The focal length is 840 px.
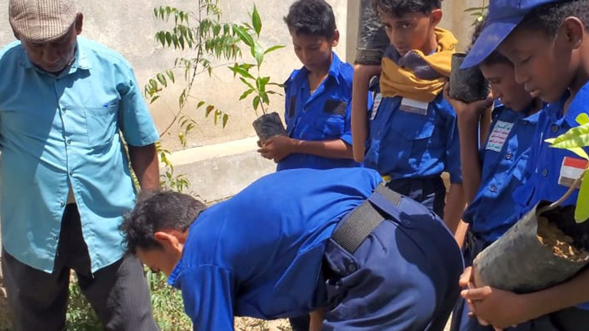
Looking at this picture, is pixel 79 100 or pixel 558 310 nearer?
pixel 558 310

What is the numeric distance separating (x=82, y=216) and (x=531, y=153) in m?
2.07

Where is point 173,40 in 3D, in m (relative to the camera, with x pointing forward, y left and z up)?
(4.61, 0.65, 0.68)

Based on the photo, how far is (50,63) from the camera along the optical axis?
3.44m

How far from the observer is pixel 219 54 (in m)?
4.67

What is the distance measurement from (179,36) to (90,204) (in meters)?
1.55

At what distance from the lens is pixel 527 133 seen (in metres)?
2.63

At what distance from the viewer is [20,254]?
357 centimetres

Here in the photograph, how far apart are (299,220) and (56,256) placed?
171 centimetres

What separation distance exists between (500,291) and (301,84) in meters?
2.37

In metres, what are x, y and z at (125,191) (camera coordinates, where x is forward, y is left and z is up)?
(3.73, 0.74, -0.12)

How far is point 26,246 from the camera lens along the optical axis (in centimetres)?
356

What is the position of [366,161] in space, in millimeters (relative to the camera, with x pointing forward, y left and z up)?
(3498, -302, 18)

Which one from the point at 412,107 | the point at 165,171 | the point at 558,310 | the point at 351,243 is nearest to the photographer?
the point at 558,310

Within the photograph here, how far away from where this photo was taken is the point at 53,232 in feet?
11.6

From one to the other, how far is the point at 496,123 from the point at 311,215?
87cm

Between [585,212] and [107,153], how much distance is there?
2593 mm

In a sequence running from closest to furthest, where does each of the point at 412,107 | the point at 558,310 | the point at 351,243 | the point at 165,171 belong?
the point at 558,310
the point at 351,243
the point at 412,107
the point at 165,171

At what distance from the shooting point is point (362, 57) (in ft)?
12.1

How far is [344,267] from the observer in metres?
2.24

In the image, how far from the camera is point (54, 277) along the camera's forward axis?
3.64 meters

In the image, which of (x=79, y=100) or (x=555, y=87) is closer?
(x=555, y=87)

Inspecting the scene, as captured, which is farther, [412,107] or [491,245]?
[412,107]
